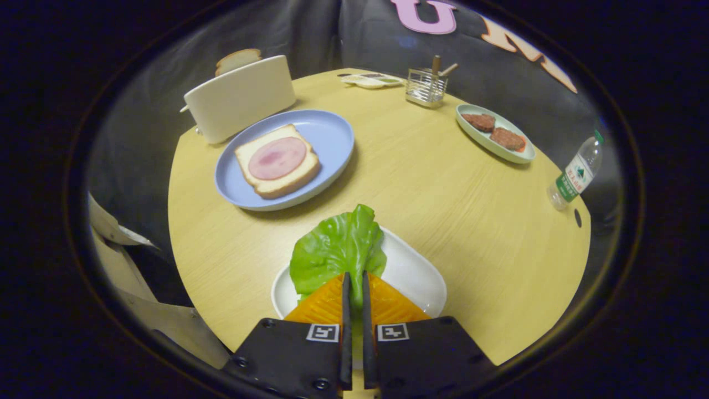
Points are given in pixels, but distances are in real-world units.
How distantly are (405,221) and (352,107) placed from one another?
30.9cm

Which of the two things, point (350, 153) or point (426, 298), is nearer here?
point (426, 298)

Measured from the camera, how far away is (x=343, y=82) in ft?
1.479

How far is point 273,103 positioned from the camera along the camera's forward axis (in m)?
0.293

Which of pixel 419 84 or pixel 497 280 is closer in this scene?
pixel 497 280

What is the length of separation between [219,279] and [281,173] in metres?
0.174

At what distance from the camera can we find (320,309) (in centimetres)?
8.9

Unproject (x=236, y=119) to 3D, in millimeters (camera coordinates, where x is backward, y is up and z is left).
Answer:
(-255, 197, 243)

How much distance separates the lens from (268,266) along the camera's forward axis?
16.9 cm

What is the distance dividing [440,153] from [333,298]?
27.4 centimetres

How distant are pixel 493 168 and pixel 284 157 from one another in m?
0.329

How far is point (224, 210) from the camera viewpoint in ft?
0.678

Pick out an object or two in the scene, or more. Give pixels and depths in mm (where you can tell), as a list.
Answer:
- patty dish (497,137): 257 mm
- bread (277,160): 217 mm
- bottle (576,174)
- greens (338,252): 155 mm
- wire holder (425,87)
- blue plate (327,130): 261 mm

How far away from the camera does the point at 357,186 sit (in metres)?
0.227

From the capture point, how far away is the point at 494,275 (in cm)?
16.0

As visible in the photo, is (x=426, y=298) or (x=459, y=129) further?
(x=459, y=129)

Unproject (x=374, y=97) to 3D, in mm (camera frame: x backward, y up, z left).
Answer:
(-371, 307, -37)

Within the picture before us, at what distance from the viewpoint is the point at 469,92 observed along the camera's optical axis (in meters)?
0.402
